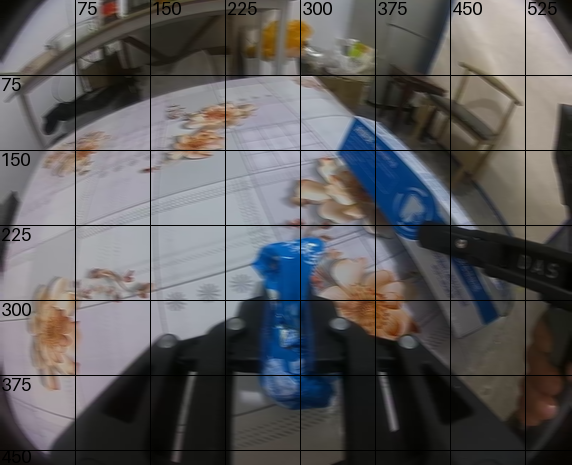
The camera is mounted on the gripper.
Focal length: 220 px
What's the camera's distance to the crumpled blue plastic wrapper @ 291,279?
4.0 inches
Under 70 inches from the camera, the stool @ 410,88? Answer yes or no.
Yes
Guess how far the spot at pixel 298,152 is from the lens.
9.6 inches
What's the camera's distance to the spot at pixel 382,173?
6.5 inches
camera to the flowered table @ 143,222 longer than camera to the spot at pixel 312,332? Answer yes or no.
Yes
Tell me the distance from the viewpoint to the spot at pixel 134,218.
6.9 inches
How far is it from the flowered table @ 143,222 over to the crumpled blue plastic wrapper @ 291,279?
6.1 inches
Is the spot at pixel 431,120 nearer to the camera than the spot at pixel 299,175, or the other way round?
The spot at pixel 299,175
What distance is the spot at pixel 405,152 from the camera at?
6.1 inches
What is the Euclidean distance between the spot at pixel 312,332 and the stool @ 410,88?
56.6 inches
